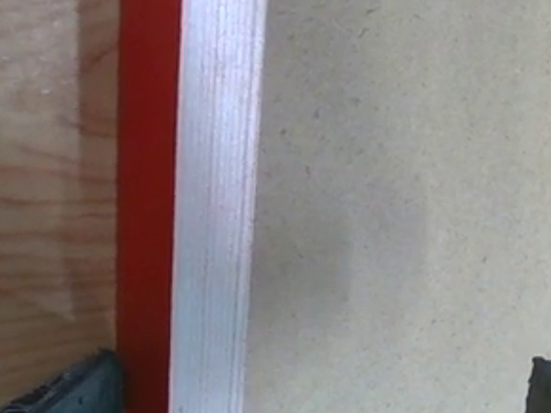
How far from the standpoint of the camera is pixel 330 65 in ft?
0.52

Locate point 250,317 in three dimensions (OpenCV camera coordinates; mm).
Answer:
(-5, 22, 161)

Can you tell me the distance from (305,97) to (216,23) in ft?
0.10

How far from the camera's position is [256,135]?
0.455ft

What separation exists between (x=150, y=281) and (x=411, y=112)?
0.07 metres

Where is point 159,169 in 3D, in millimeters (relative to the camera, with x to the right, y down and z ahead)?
(-18, -6, 134)

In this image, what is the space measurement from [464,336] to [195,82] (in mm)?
108

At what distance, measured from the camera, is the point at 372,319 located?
0.18 metres

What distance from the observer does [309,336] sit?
171mm

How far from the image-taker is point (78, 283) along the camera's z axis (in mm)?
145

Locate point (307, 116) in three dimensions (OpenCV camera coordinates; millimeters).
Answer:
(6, -17, 157)

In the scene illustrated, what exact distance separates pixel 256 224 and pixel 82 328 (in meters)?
0.04

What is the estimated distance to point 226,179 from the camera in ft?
0.45

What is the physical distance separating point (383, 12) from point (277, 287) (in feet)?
0.19

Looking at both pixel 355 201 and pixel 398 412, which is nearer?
pixel 355 201

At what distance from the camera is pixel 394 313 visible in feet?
0.61

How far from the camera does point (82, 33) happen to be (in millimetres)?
135

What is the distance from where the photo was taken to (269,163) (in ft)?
0.51
